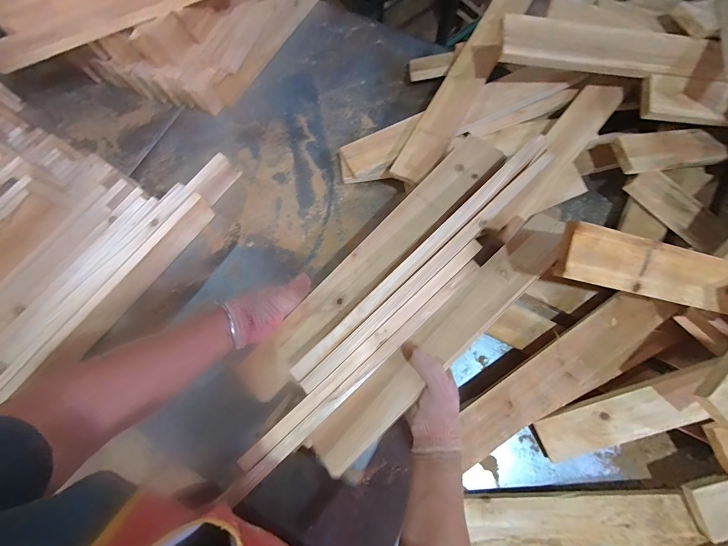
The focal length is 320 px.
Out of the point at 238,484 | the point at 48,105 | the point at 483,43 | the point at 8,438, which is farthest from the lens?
the point at 48,105

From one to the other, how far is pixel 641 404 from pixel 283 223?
26.66 inches

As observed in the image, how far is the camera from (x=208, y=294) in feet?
2.02

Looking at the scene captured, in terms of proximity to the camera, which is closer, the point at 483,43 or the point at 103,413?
the point at 103,413

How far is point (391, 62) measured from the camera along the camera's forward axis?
749 mm

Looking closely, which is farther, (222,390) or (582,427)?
(222,390)

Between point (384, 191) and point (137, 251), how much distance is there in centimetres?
47.0

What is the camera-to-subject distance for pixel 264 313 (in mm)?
465

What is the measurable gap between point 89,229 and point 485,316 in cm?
70.0

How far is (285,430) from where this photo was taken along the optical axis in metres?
0.41

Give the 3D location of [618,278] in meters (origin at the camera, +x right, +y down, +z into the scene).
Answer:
(0.311, 0.007, 0.392)

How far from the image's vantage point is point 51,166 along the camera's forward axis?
2.100 feet

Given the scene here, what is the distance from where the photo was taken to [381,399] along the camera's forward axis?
17.73 inches

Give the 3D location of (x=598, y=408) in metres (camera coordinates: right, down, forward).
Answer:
(0.364, 0.211, 0.498)

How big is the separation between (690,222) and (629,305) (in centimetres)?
20.0

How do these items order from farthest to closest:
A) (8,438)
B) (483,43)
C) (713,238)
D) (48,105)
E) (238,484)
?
(48,105) > (483,43) > (713,238) > (238,484) > (8,438)

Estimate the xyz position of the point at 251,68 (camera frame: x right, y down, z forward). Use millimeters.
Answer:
(-252, -461, 720)

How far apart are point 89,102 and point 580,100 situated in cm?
109.8

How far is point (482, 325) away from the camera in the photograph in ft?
1.49

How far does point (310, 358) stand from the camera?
1.380 feet

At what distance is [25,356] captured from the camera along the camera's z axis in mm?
525

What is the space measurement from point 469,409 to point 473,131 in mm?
507

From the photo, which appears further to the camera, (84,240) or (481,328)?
(84,240)
